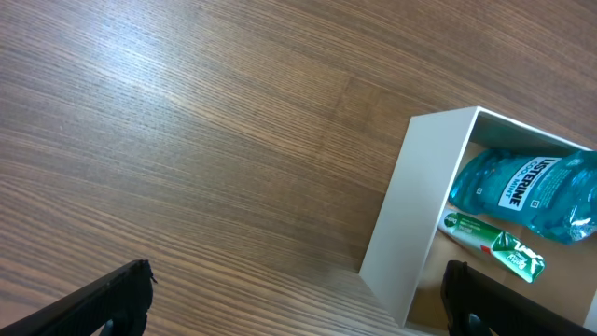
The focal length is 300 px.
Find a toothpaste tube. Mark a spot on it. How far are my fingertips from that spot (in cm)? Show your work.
Where the fingertips would meet: pixel (295, 275), depth ≈ 9.5 cm
Toothpaste tube: pixel (479, 236), depth ≈ 26.7 cm
Forward = object depth - fingertip depth = 26.7 - 9.5 = 17.2 cm
Right of the fingertips ≈ 16.2 cm
Down from the fingertips ≈ 2.7 cm
Distance = √(forward² + right² + down²) = √(17.2² + 16.2² + 2.7²) = 23.8 cm
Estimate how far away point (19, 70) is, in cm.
27.7
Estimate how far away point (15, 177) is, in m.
0.283
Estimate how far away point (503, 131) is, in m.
0.255
